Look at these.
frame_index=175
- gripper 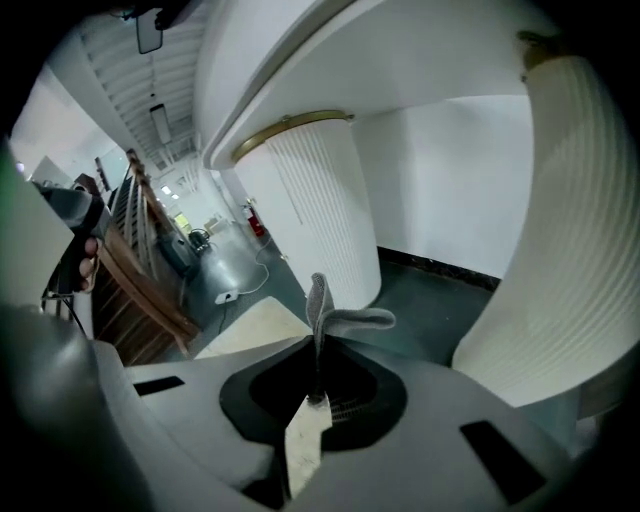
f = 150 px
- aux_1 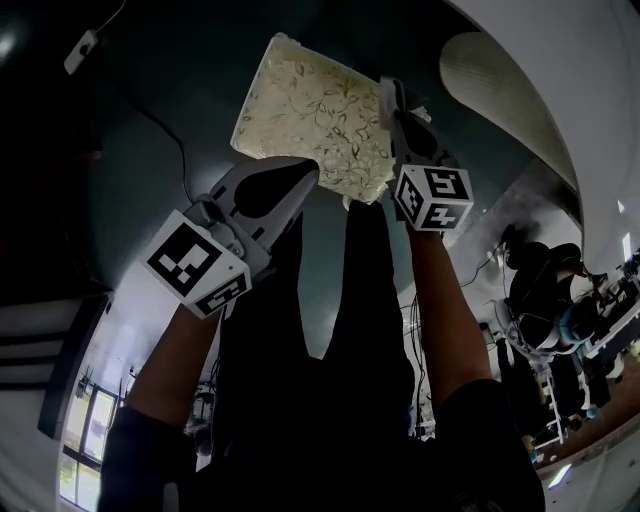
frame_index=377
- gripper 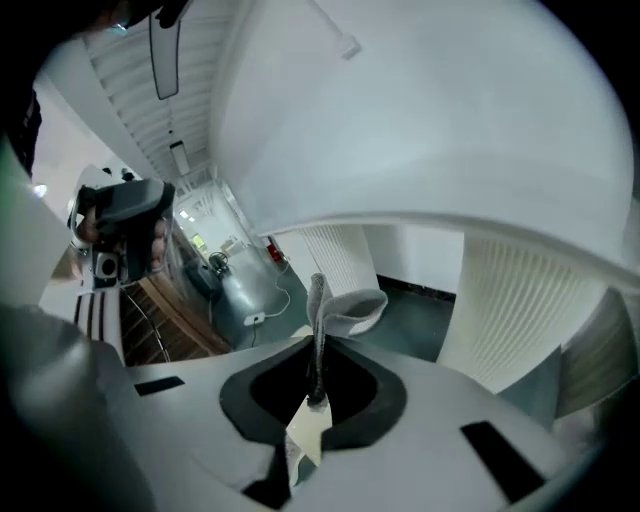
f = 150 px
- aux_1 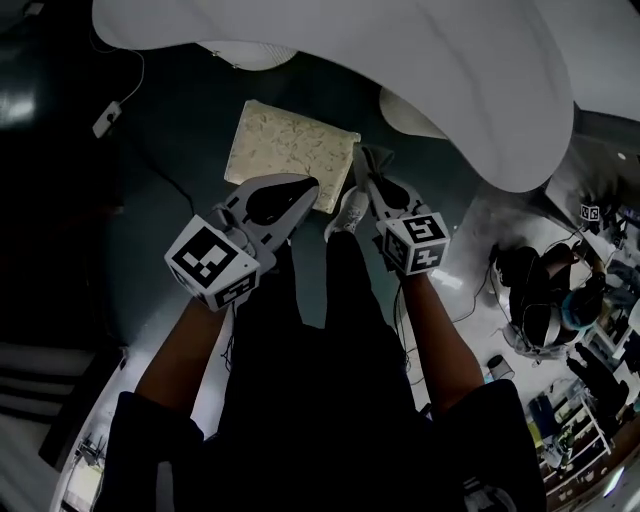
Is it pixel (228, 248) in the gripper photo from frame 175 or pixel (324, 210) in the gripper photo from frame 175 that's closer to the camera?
Pixel (324, 210) in the gripper photo from frame 175
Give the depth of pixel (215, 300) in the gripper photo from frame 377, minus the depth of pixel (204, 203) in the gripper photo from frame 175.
-55.7 inches
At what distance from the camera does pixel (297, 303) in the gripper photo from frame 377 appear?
51.4 inches
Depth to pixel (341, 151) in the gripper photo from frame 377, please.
27.5 inches
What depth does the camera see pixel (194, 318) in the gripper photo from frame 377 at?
34.2 inches
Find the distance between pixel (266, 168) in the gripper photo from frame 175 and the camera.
12.3 inches
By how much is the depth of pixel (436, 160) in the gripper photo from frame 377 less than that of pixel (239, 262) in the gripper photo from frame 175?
43.2 inches
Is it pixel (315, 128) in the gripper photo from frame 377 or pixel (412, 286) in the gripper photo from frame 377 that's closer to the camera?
Pixel (315, 128) in the gripper photo from frame 377
